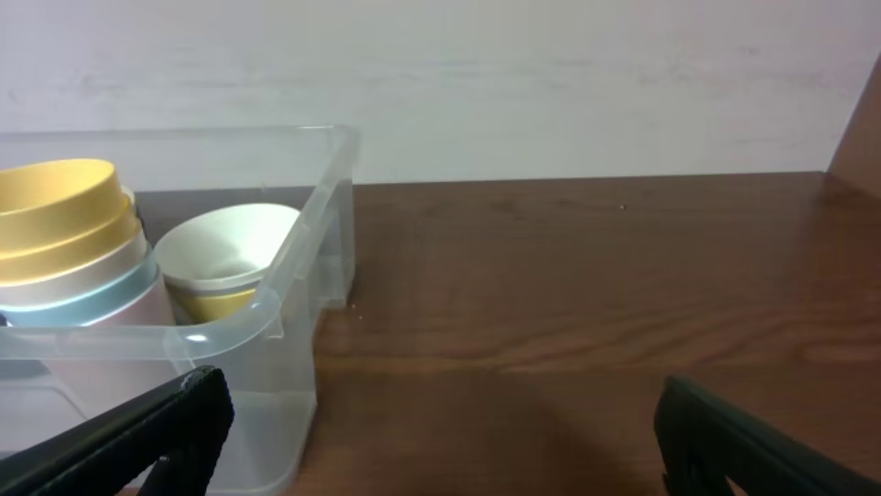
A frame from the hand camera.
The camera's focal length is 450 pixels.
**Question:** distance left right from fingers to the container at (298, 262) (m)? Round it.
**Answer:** 0.07 m left

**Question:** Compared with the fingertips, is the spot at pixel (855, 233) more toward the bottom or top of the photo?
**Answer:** top

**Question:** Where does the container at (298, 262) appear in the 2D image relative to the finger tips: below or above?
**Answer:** above

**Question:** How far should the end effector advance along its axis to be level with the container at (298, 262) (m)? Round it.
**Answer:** approximately 0.12 m

